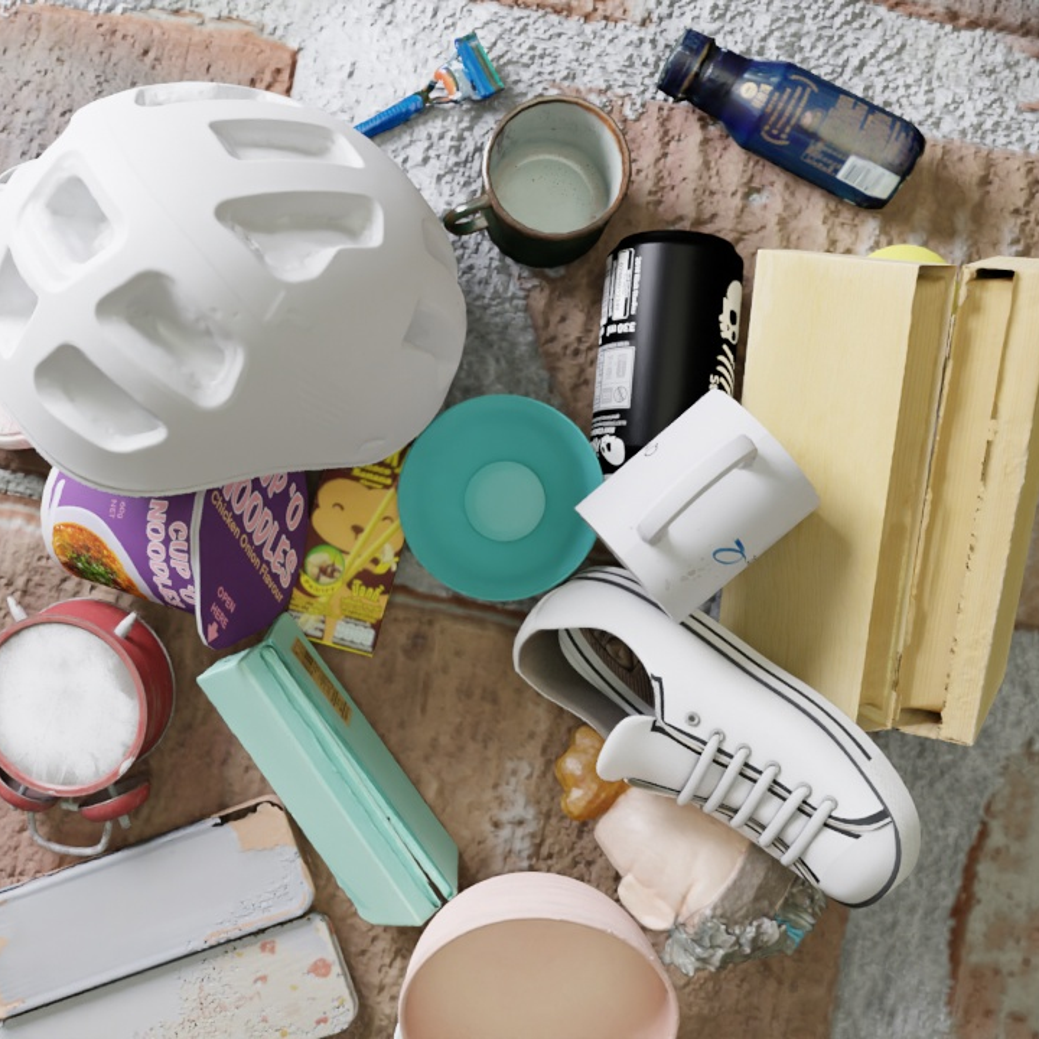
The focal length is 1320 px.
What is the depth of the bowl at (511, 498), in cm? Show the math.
Edge pixels: (499, 394), (499, 602)
Physical size across the line of sight ≈ 12.6 cm
Size in the image = 602 − 394 = 208 px
Depth = focal length × physical size ÷ size in the image = 1320 × 12.6 ÷ 208 = 80.0 cm
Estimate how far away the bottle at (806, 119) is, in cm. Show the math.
Edge pixels: (670, 58), (907, 175)
Physical size across the line of sight ≈ 16.0 cm
Size in the image = √((907 − 670)² + (175 − 58)²) = 264 px
Depth = focal length × physical size ÷ size in the image = 1320 × 16.0 ÷ 264 = 80.0 cm
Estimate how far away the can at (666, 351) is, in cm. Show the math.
Edge pixels: (635, 233), (614, 472)
Physical size across the line of sight ≈ 14.2 cm
Size in the image = √((635 − 614)² + (472 − 233)²) = 240 px
Depth = focal length × physical size ÷ size in the image = 1320 × 14.2 ÷ 240 = 78.1 cm
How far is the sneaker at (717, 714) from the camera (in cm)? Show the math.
Edge pixels: (522, 624), (919, 850)
Physical size across the line of sight ≈ 24.9 cm
Size in the image = √((919 − 522)² + (850 − 624)²) = 457 px
Depth = focal length × physical size ÷ size in the image = 1320 × 24.9 ÷ 457 = 71.9 cm
